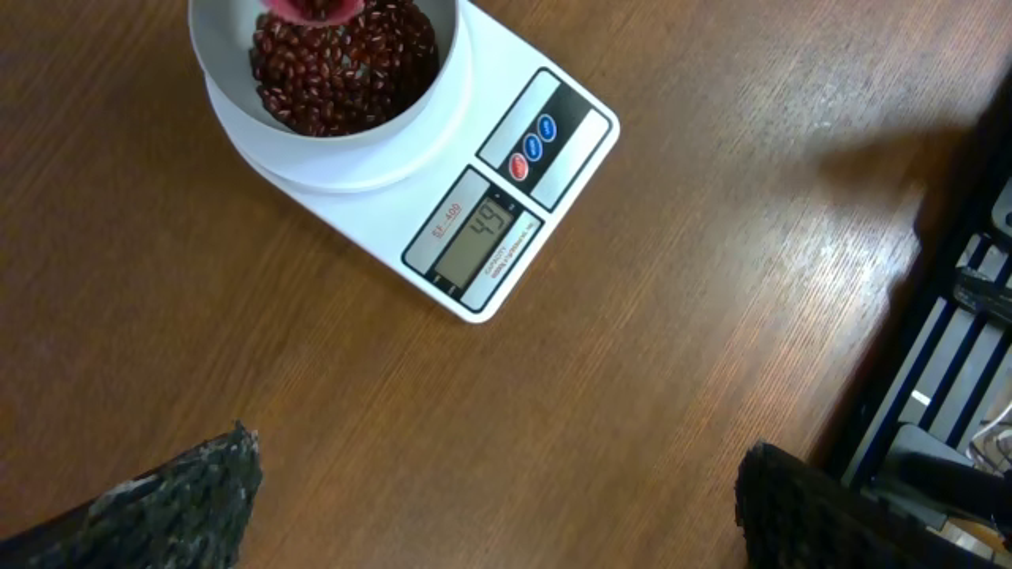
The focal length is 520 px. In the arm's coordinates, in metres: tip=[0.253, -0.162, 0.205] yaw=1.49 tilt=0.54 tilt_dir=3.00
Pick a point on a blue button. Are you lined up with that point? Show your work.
Blue button: pixel (546, 124)
Spot straight below the gripper: (491, 370)
Error right in the picture ≈ 0.030 m
Error up in the picture ≈ 0.146 m
Picture right, in the arm's axes = (cos(yaw), sin(yaw)) = (cos(1.49), sin(1.49)) = (0.081, 0.997)
Picture up, in the arm's axes = (-sin(yaw), cos(yaw)) = (-0.997, 0.081)
Move = error right × picture right + error up × picture up = 0.030 × (0.081, 0.997) + 0.146 × (-0.997, 0.081) = (-0.143, 0.042) m
Goal = tip + move = (0.253, -0.162) + (-0.143, 0.042) = (0.110, -0.120) m
Distance to move = √((-0.143)² + 0.042²) = 0.149 m
Lined up (within 0.02 m)? 0.149 ≥ 0.02, so no
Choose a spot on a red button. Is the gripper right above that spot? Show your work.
Red button: pixel (517, 163)
Spot straight below the gripper: (491, 370)
Error right in the picture ≈ 0.014 m
Error up in the picture ≈ 0.122 m
Picture right, in the arm's axes = (cos(yaw), sin(yaw)) = (cos(1.49), sin(1.49)) = (0.081, 0.997)
Picture up, in the arm's axes = (-sin(yaw), cos(yaw)) = (-0.997, 0.081)
Move = error right × picture right + error up × picture up = 0.014 × (0.081, 0.997) + 0.122 × (-0.997, 0.081) = (-0.120, 0.024) m
Goal = tip + move = (0.253, -0.162) + (-0.120, 0.024) = (0.133, -0.138) m
Distance to move = √((-0.120)² + 0.024²) = 0.122 m
Lined up (within 0.02 m)? 0.122 ≥ 0.02, so no
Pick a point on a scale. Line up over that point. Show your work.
Scale: pixel (451, 212)
Spot straight below the gripper: (491, 370)
Error right in the picture ≈ -0.024 m
Error up in the picture ≈ 0.091 m
Picture right, in the arm's axes = (cos(yaw), sin(yaw)) = (cos(1.49), sin(1.49)) = (0.081, 0.997)
Picture up, in the arm's axes = (-sin(yaw), cos(yaw)) = (-0.997, 0.081)
Move = error right × picture right + error up × picture up = -0.024 × (0.081, 0.997) + 0.091 × (-0.997, 0.081) = (-0.093, -0.017) m
Goal = tip + move = (0.253, -0.162) + (-0.093, -0.017) = (0.160, -0.179) m
Distance to move = √((-0.093)² + (-0.017)²) = 0.095 m
Lined up to begin with (within 0.02 m)? 0.095 ≥ 0.02, so no
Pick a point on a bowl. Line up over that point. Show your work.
Bowl: pixel (230, 70)
Spot straight below the gripper: (491, 370)
Error right in the picture ≈ -0.128 m
Error up in the picture ≈ 0.148 m
Picture right, in the arm's axes = (cos(yaw), sin(yaw)) = (cos(1.49), sin(1.49)) = (0.081, 0.997)
Picture up, in the arm's axes = (-sin(yaw), cos(yaw)) = (-0.997, 0.081)
Move = error right × picture right + error up × picture up = -0.128 × (0.081, 0.997) + 0.148 × (-0.997, 0.081) = (-0.158, -0.116) m
Goal = tip + move = (0.253, -0.162) + (-0.158, -0.116) = (0.095, -0.278) m
Distance to move = √((-0.158)² + (-0.116)²) = 0.196 m
Lined up to begin with (within 0.02 m)? 0.196 ≥ 0.02, so no
